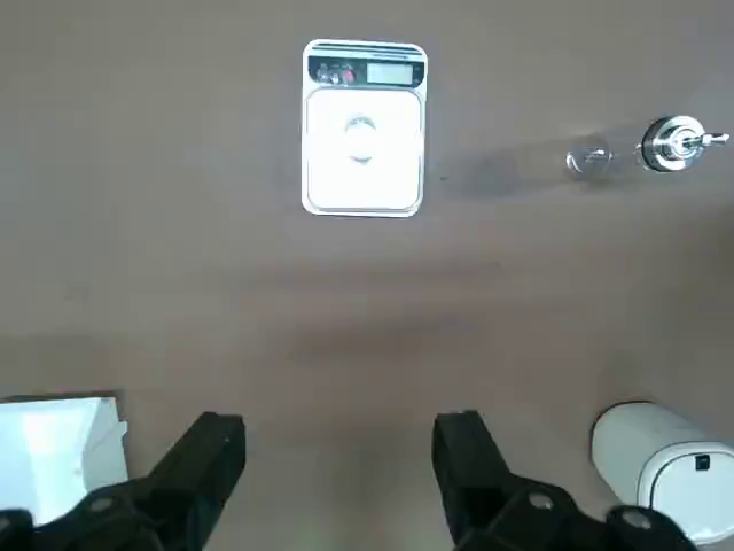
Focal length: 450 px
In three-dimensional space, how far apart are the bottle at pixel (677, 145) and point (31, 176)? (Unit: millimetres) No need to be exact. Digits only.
721

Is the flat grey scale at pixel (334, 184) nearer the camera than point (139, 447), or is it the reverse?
flat grey scale at pixel (334, 184)

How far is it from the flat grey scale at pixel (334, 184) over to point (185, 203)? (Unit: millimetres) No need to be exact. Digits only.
194

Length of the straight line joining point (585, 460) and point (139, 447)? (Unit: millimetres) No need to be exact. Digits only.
656

